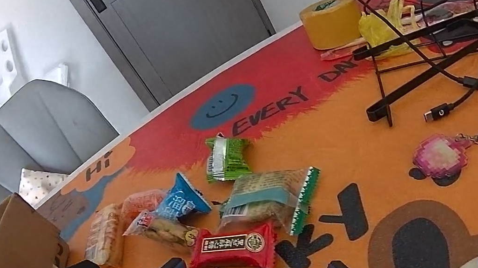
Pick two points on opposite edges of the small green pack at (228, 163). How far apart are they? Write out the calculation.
Real span ≈ 4.1 cm
Edges: (228, 138), (228, 180)
Span in pixels = 180 - 138 = 42 px
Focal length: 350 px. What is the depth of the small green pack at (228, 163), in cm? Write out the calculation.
Depth = focal length · real span / span in pixels = 350 · 4.1 / 42 = 34.2 cm
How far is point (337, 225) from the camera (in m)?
0.240
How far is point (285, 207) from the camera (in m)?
0.251
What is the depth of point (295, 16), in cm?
153.1
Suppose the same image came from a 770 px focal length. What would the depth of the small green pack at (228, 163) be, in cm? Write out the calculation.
Depth = focal length · real span / span in pixels = 770 · 4.1 / 42 = 75.2 cm
